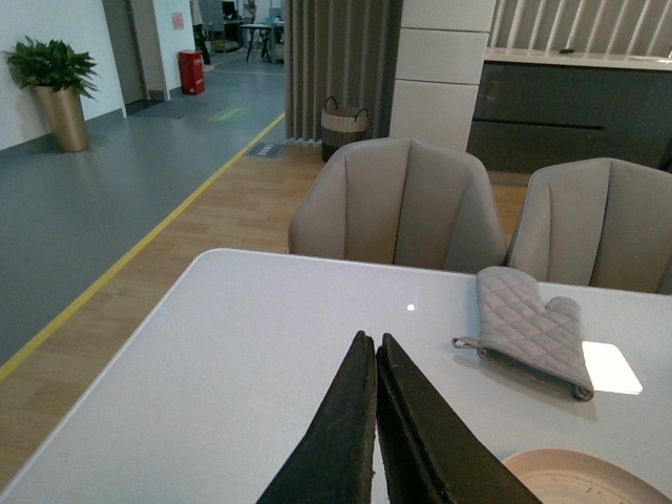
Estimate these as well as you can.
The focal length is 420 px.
### what depth is the mitt at (x=530, y=327) at
Use inches.
23.7

### Which is nearer in depth, point (x=551, y=374) or point (x=251, y=310)?
point (x=551, y=374)

### Camera-to-point (x=633, y=462) range in inches?
17.6

### Check: point (x=642, y=407) nearer than 41 inches to camera?
Yes.

### Where along the depth axis is point (x=107, y=429), counting from the camera in inches?
18.4

### Work out how far point (x=486, y=250) is from the camera's viewpoint. Use inches.
32.8

### Tell me if point (x=595, y=397) is nearer to the camera than 40 inches.
Yes.

